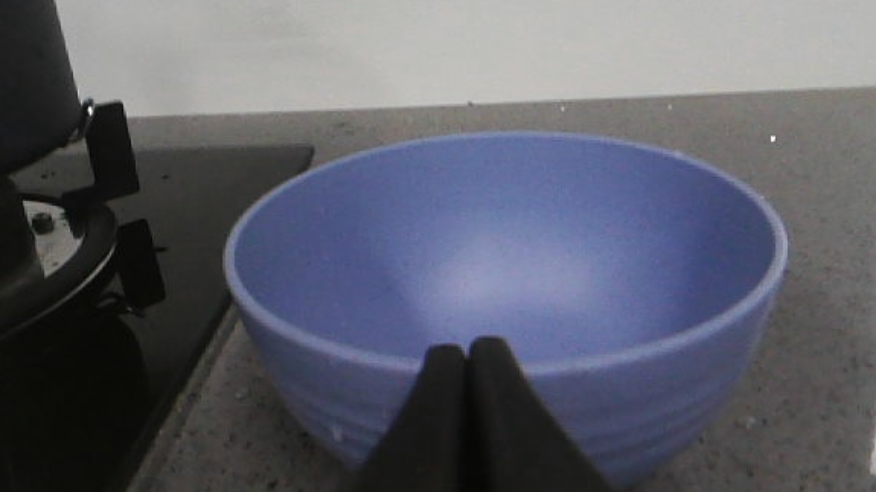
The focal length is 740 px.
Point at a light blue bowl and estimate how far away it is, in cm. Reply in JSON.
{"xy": [623, 262], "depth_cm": 26.1}
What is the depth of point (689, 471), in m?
0.216
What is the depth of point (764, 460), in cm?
21.9
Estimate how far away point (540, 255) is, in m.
0.279
